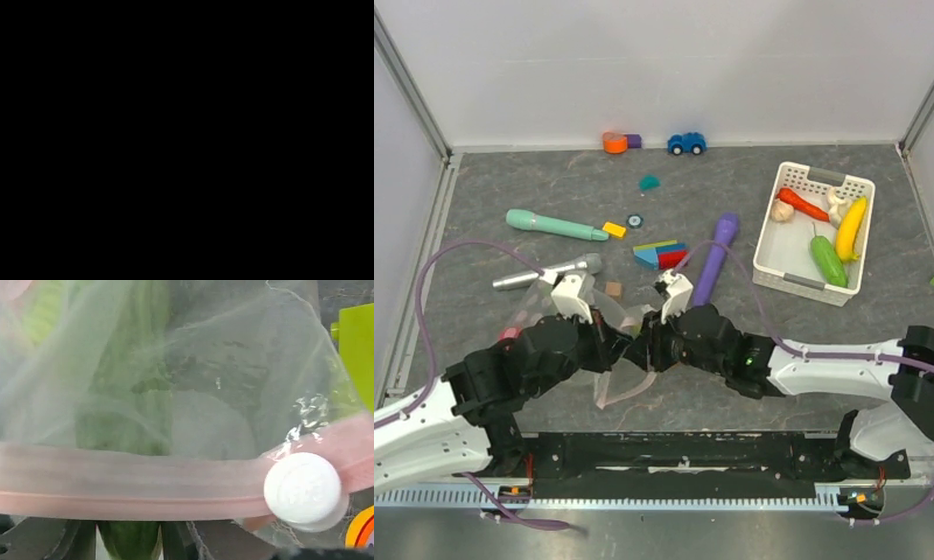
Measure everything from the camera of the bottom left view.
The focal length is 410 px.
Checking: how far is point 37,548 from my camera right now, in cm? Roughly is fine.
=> 7
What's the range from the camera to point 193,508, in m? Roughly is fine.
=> 0.10
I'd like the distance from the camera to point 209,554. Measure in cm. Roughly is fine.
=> 7
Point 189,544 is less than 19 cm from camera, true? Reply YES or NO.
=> YES
